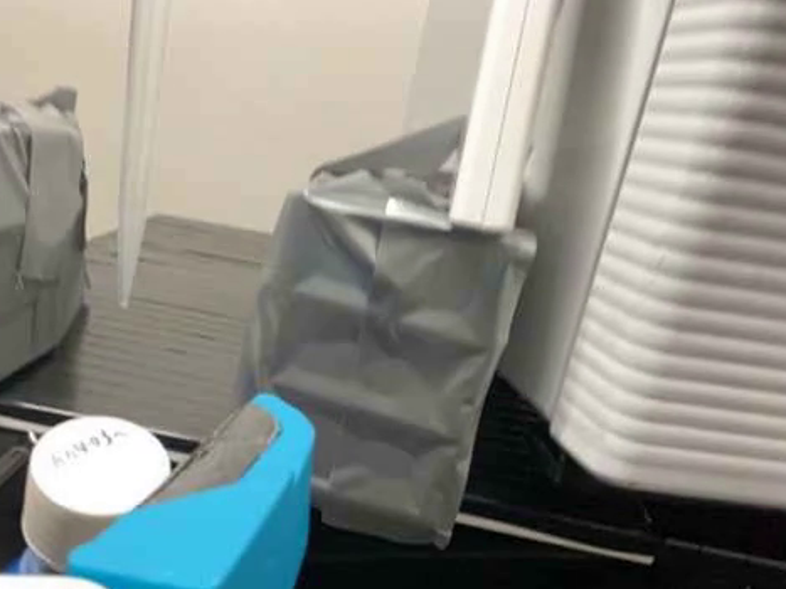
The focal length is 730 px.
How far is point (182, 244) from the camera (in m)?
0.707
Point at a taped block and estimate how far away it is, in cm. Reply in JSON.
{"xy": [389, 377], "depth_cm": 26.0}
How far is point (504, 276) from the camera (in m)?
0.243
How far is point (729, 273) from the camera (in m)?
0.217
